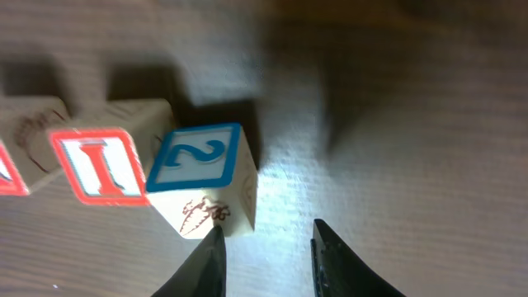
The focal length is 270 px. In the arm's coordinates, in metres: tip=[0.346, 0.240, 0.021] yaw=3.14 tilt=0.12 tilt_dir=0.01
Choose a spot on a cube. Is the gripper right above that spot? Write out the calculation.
Cube: at (30, 114)
Spot straight below the gripper: (269, 195)
Gap right in the picture ≈ -0.089 m
Gap up in the picture ≈ 0.041 m
Picture right, in the arm's axes = (cos(yaw), sin(yaw)) = (cos(3.14), sin(3.14)) = (-1.000, 0.002)
Picture up, in the arm's axes = (-sin(yaw), cos(yaw)) = (-0.002, -1.000)
Move = gap right * picture right + gap up * picture up = -0.089 * (-1.000, 0.002) + 0.041 * (-0.002, -1.000) = (0.089, -0.041) m
Target = tip + move = (0.346, 0.240) + (0.089, -0.041) = (0.435, 0.199) m
Distance to move = sqrt(0.089^2 + (-0.041)^2) = 0.098 m
Lined up (within 0.02 m)? 0.098 >= 0.02, so no
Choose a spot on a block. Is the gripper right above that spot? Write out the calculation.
Block: at (105, 143)
Spot straight below the gripper: (269, 195)
Gap right in the picture ≈ -0.050 m
Gap up in the picture ≈ 0.037 m
Picture right, in the arm's axes = (cos(yaw), sin(yaw)) = (cos(3.14), sin(3.14)) = (-1.000, 0.002)
Picture up, in the arm's axes = (-sin(yaw), cos(yaw)) = (-0.002, -1.000)
Move = gap right * picture right + gap up * picture up = -0.050 * (-1.000, 0.002) + 0.037 * (-0.002, -1.000) = (0.050, -0.037) m
Target = tip + move = (0.346, 0.240) + (0.050, -0.037) = (0.396, 0.203) m
Distance to move = sqrt(0.050^2 + (-0.037)^2) = 0.062 m
Lined up (within 0.02 m)? 0.062 >= 0.02, so no
